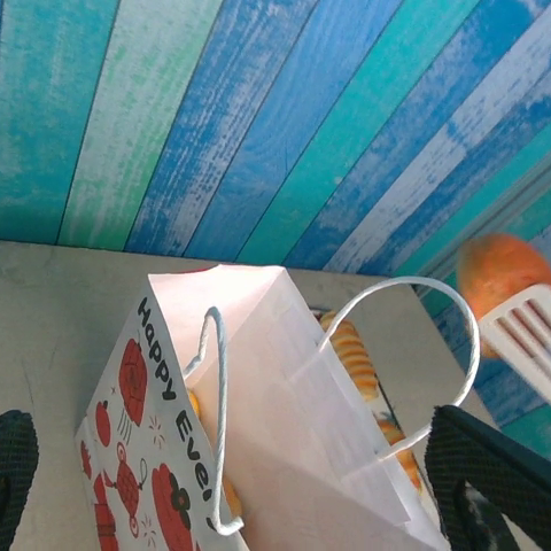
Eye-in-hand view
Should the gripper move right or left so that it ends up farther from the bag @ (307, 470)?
Left.
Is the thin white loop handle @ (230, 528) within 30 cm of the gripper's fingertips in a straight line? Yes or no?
Yes.
